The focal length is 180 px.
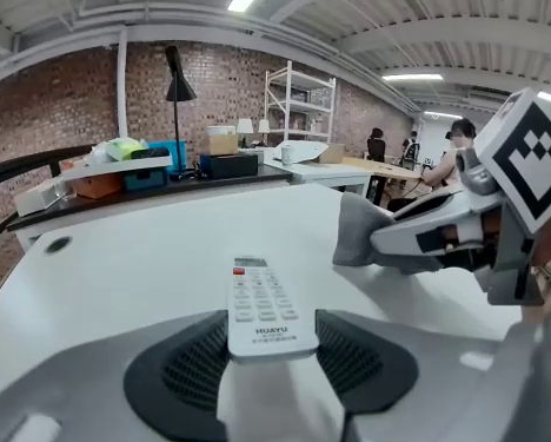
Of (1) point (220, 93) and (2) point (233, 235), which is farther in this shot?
(1) point (220, 93)

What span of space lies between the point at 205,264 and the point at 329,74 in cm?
411.3

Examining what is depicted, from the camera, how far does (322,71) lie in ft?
9.10

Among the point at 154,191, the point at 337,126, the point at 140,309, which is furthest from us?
the point at 337,126

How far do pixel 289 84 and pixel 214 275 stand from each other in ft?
8.59

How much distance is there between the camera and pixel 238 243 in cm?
25.4

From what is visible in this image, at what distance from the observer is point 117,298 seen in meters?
0.14

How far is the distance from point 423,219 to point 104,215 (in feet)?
2.49

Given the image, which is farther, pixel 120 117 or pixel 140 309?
pixel 120 117

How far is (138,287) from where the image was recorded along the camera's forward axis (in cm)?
15.9

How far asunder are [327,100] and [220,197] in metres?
3.43

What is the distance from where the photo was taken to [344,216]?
193mm

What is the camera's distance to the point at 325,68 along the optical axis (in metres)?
2.74

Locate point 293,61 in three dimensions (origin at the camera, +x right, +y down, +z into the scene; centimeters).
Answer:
(34.6, -271.8, 245.9)

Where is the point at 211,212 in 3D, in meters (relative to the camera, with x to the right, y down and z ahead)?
(-0.131, -0.017, 0.349)

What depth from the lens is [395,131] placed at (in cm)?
462.9

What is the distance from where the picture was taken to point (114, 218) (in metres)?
0.30
